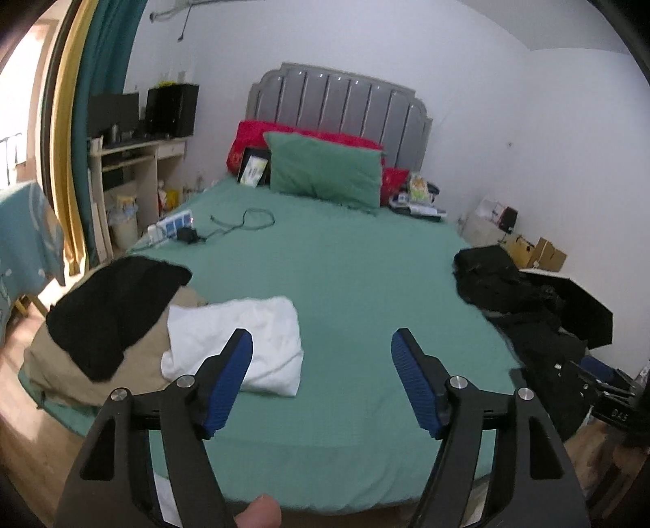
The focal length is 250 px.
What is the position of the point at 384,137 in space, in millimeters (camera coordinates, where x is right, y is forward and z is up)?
(484, 1734, 1009)

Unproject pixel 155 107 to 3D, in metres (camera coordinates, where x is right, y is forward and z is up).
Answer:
(-1.283, 1.323, 1.236)

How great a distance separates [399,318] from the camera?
597 mm

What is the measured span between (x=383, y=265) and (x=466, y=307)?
310 mm

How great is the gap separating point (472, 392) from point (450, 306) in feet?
2.28

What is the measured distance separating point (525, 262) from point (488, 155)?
3.423ft

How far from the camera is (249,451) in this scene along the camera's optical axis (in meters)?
0.27

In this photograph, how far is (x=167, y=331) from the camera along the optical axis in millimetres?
381

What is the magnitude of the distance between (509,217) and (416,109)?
1.28 meters

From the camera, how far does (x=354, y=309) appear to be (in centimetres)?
60.1

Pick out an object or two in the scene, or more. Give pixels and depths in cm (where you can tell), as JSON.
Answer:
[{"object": "green pillow", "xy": [325, 171], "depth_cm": 125.3}, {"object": "folded white garment", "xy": [274, 338], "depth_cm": 43.3}, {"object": "tan garment", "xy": [59, 371]}, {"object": "green bed", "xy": [345, 284], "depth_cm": 68.4}, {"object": "desk", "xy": [134, 171], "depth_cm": 139.6}, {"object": "grey headboard", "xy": [341, 106], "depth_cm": 161.2}]

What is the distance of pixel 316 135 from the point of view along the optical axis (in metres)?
1.43

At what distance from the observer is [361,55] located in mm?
1415

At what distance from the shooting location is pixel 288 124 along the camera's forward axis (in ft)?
5.54

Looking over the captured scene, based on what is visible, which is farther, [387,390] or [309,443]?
[387,390]

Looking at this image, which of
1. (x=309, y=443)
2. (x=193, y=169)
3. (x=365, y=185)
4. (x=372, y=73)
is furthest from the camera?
(x=193, y=169)

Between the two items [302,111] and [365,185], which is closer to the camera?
[365,185]

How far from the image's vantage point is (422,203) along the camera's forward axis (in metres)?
1.45
